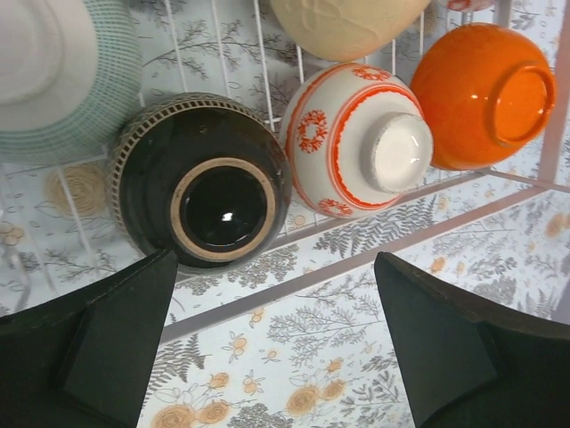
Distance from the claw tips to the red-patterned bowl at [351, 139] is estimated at 98 millimetres.
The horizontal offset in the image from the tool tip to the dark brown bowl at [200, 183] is 35 millimetres left.
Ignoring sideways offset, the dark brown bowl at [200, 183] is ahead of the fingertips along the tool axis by 35 millimetres.
